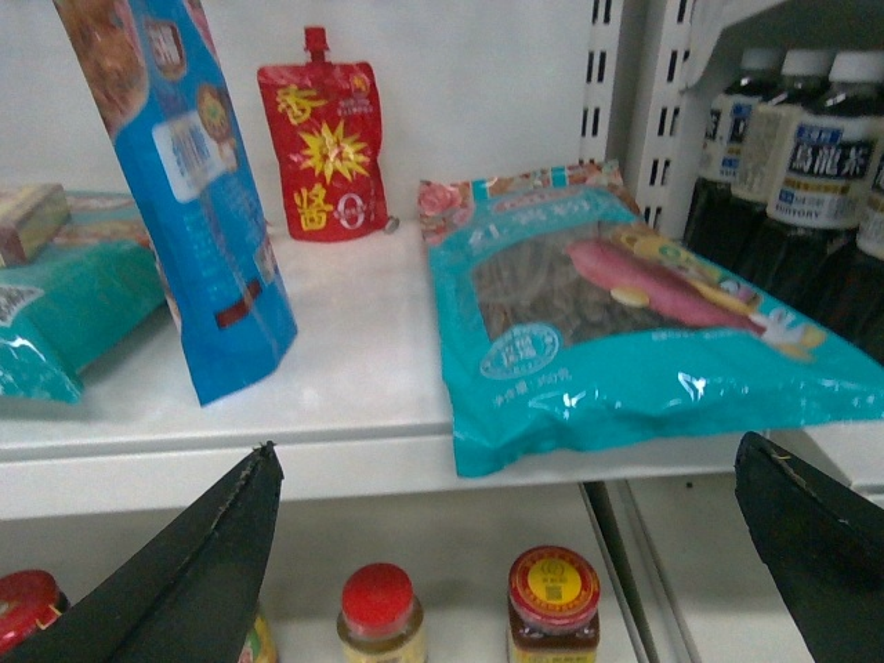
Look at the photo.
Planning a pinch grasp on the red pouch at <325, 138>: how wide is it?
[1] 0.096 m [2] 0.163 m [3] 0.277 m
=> 1
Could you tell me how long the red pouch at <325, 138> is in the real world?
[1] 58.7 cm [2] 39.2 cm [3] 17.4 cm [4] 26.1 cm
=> 3
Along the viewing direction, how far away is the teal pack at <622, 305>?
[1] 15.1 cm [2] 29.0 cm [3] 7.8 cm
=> 2
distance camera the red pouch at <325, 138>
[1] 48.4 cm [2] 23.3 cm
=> 1
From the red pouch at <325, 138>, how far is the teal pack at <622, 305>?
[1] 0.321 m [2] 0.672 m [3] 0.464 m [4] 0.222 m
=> 1
